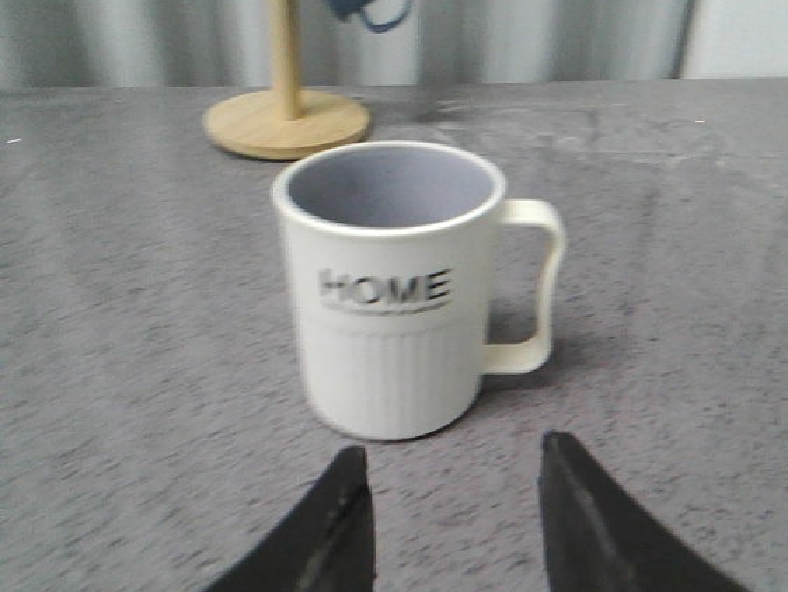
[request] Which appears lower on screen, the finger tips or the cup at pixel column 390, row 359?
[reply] The finger tips.
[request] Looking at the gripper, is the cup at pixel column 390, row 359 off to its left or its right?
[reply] left
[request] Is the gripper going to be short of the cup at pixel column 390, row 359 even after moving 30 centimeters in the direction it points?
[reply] No.
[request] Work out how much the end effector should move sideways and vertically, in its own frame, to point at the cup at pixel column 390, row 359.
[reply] Left: 2.4 centimeters and down: 3.9 centimeters.
